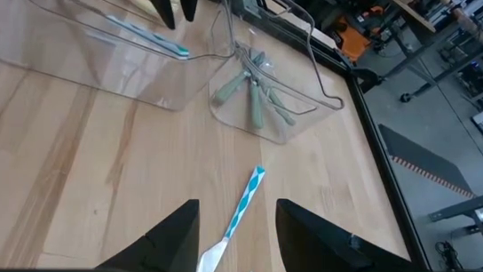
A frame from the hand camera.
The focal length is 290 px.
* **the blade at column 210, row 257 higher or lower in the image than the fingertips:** lower
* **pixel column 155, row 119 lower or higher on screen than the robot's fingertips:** higher
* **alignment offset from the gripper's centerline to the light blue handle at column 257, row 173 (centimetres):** 5.3 right; 9.4 down
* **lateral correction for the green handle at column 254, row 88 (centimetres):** 6.5 right
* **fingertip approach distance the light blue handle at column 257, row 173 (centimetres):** 25.5
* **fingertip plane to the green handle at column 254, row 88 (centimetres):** 40.0
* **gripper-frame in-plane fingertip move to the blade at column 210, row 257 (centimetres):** 0.9 left; 13.8 down
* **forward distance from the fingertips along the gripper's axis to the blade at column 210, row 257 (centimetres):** 14.3
